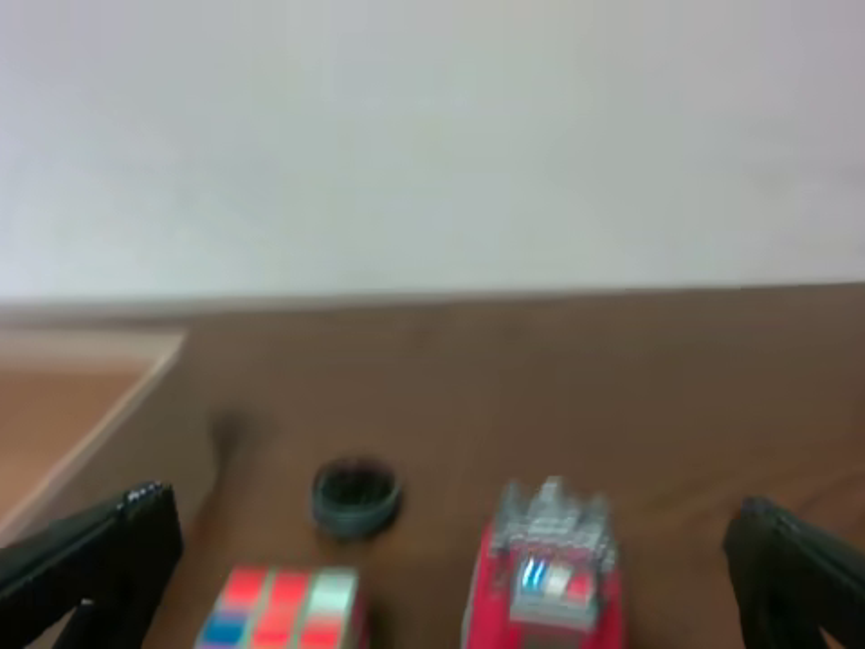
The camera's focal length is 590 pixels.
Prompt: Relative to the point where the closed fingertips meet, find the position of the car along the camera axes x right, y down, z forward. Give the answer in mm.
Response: [37, 57, 122]

